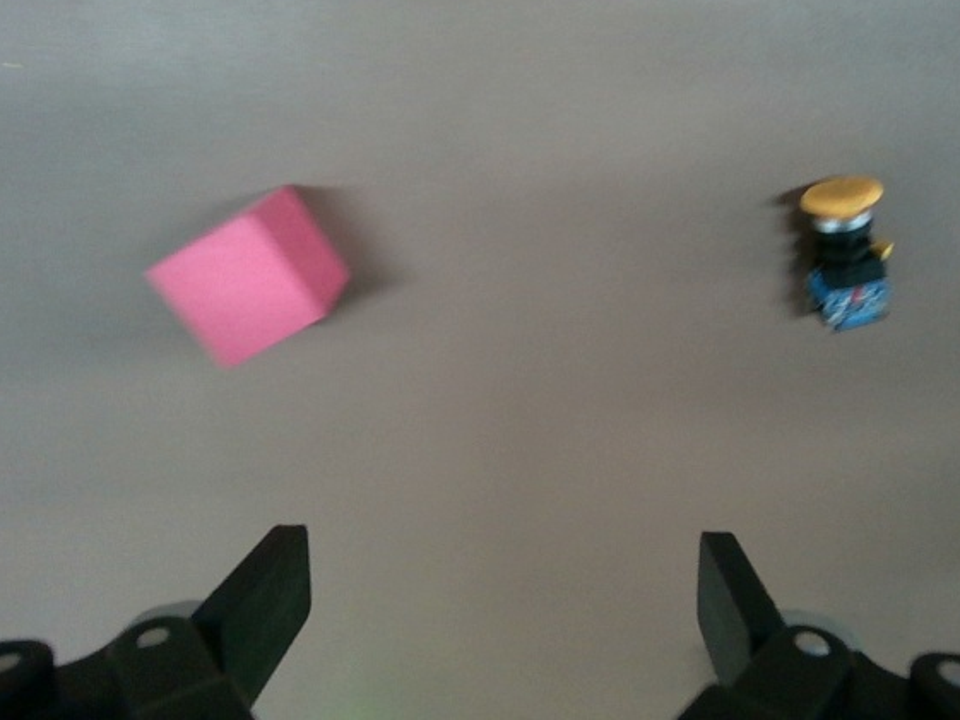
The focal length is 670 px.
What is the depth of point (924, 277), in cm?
39.5
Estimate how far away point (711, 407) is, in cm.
42.2
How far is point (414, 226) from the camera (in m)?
0.364
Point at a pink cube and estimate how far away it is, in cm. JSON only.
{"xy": [264, 274], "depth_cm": 30.9}
